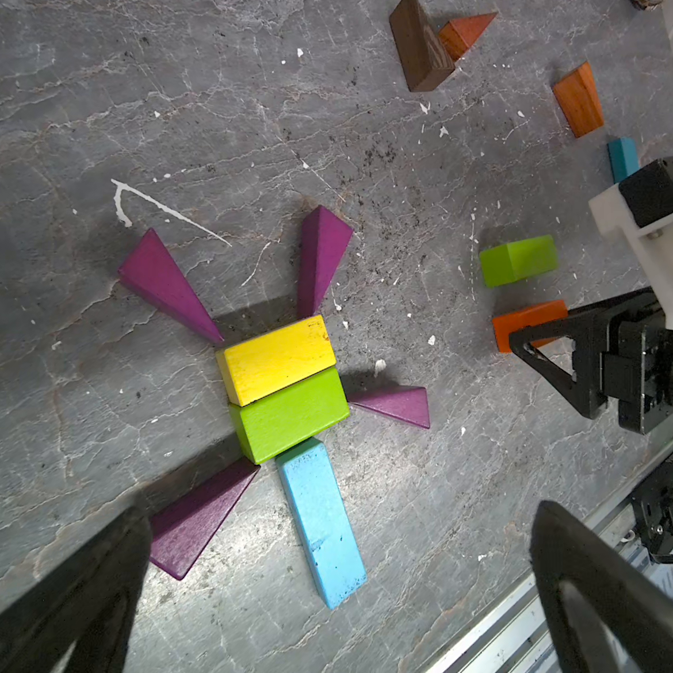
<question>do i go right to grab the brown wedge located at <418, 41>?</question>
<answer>yes</answer>
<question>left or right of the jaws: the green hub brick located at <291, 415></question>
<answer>left</answer>
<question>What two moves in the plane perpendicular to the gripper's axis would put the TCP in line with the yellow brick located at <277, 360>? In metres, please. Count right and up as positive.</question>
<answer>(-0.035, -0.029)</answer>
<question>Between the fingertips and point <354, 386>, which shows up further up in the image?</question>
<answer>point <354, 386></answer>
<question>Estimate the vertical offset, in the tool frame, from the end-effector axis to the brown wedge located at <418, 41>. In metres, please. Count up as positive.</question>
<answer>0.127</answer>
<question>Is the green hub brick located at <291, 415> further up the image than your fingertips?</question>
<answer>yes</answer>
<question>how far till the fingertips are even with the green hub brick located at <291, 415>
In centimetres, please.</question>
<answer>10.2</answer>
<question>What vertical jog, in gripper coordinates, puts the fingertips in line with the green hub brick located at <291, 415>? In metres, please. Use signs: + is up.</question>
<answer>-0.054</answer>
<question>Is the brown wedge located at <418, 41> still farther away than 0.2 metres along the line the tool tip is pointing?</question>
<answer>yes</answer>
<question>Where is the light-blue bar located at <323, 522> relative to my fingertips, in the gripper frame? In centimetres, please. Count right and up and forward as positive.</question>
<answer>(-1.1, -11.8, 8.8)</answer>
